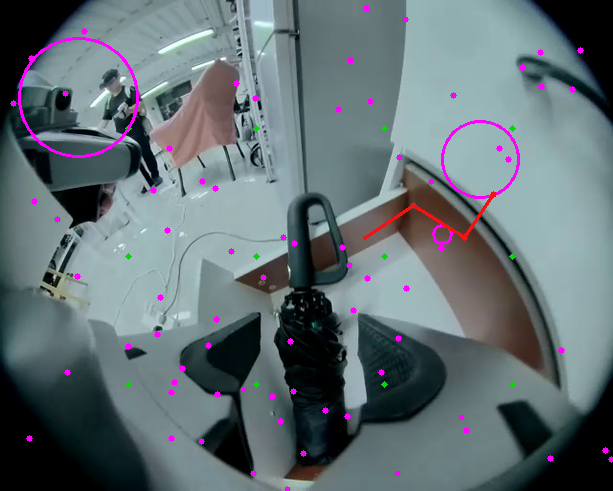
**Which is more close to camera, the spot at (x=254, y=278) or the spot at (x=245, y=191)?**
the spot at (x=254, y=278)

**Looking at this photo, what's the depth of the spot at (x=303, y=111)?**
about 31.7 cm

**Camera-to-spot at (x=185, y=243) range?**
about 69.7 cm

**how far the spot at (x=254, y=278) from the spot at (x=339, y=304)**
about 13.9 cm

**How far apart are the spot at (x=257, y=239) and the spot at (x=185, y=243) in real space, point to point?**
about 46.4 cm

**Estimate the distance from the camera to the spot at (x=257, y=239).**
about 69.6 cm

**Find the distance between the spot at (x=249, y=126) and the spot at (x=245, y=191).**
about 181.6 cm

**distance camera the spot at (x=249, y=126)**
about 184.4 cm

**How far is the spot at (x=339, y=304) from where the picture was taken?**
about 22.0 cm

